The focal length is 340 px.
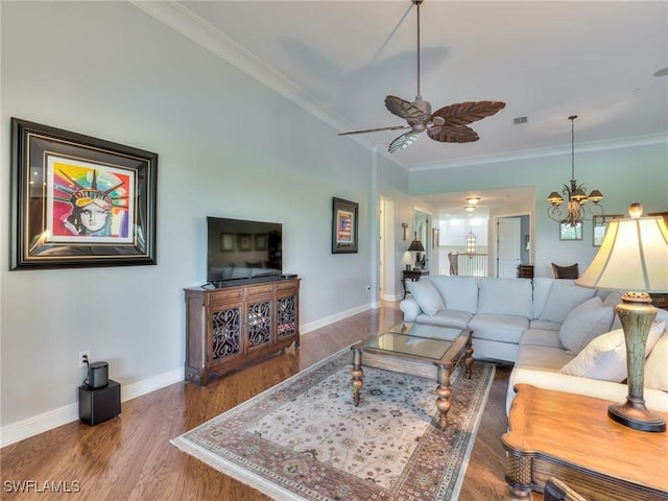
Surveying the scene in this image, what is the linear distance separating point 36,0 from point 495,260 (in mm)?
11069

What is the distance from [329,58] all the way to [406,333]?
299cm

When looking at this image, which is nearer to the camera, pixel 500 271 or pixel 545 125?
pixel 545 125

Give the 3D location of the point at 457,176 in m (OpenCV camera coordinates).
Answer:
(2.86, -1.70, 7.84)

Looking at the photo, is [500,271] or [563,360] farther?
[500,271]

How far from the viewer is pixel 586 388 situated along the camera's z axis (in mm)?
1650

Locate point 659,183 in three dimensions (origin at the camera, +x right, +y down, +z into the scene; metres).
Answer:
(5.73, -1.19, 5.96)

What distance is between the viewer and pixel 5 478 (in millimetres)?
1820

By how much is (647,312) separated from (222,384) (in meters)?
3.03

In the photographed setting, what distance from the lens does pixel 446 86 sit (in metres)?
4.22

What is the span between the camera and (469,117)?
2766mm

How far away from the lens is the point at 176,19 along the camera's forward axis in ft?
9.99

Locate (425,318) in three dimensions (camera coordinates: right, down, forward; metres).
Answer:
(1.07, 0.80, 3.96)

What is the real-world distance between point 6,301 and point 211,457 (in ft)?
5.33

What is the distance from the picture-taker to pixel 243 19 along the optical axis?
3.08m

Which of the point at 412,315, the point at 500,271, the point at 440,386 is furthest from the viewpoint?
the point at 500,271

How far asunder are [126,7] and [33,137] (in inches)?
53.3

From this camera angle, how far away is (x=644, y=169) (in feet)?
20.0

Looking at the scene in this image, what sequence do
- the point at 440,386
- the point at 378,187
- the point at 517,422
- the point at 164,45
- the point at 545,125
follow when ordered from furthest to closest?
the point at 378,187
the point at 545,125
the point at 164,45
the point at 440,386
the point at 517,422

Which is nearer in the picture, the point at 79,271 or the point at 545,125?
the point at 79,271

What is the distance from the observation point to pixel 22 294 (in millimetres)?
2203

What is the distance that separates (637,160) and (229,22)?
282 inches

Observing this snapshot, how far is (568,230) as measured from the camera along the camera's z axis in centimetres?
667
